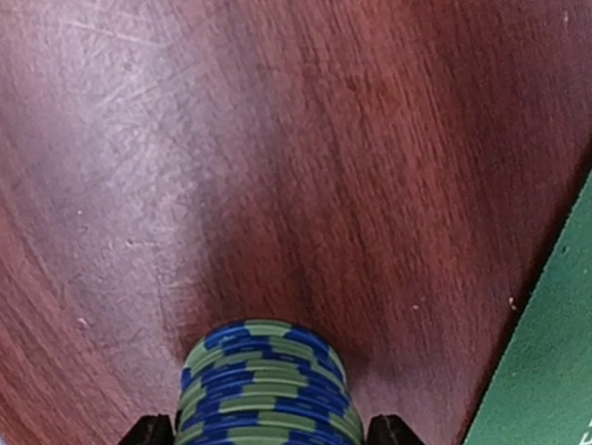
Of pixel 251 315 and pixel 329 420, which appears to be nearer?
pixel 329 420

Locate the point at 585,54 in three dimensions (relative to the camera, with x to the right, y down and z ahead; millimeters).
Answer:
(62, -34, 81)

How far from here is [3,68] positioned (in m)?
0.08

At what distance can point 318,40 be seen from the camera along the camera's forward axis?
0.268ft

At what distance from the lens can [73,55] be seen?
0.08m

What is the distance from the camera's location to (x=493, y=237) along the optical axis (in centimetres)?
9.6

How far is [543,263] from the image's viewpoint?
0.324ft

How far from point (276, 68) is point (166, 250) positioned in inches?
1.74

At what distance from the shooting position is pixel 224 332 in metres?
0.10

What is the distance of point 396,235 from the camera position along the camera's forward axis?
0.10 metres

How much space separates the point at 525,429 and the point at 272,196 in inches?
3.84

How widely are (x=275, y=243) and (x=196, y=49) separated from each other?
0.137ft

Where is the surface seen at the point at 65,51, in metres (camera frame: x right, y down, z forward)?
(-0.046, -0.034, 0.082)

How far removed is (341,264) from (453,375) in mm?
43

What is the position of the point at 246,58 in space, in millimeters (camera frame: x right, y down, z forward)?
(-9, -30, 83)

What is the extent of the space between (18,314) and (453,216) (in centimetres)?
10.7

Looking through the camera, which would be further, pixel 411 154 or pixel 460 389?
pixel 460 389

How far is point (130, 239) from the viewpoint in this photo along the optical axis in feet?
0.32

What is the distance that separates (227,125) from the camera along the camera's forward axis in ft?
0.29

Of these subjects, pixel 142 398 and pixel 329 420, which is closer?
pixel 329 420

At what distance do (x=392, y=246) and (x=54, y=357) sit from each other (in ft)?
0.29
